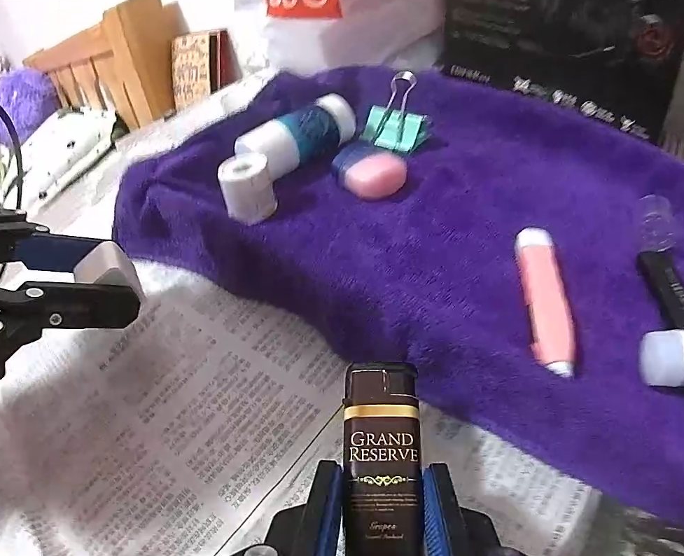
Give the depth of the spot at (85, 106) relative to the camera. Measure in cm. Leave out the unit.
120.7
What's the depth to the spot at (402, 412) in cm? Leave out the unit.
12.2
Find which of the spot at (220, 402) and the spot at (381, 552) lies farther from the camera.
spot at (220, 402)
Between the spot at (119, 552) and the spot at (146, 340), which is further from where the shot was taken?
spot at (146, 340)
